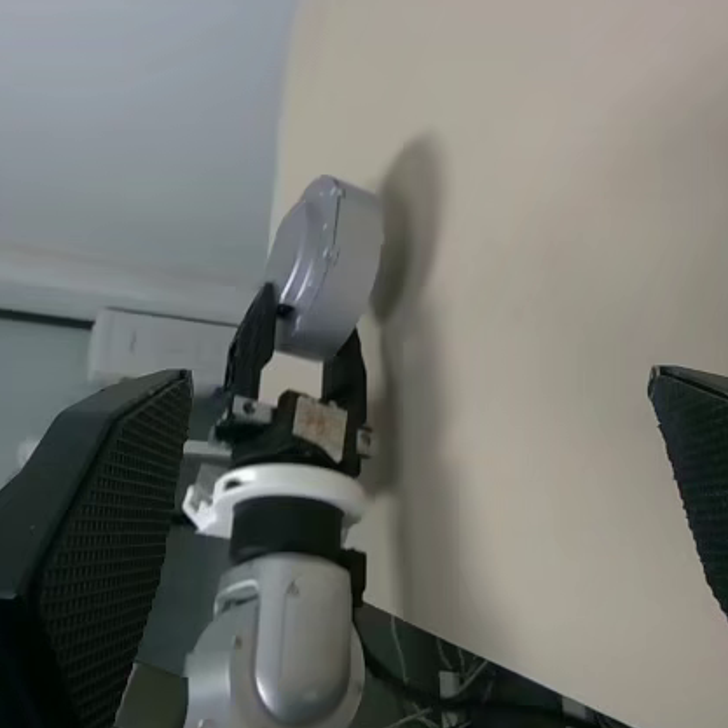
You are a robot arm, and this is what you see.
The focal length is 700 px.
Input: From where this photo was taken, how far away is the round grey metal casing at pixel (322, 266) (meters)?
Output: 0.314 meters
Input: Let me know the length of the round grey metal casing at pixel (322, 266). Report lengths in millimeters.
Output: 86 millimeters
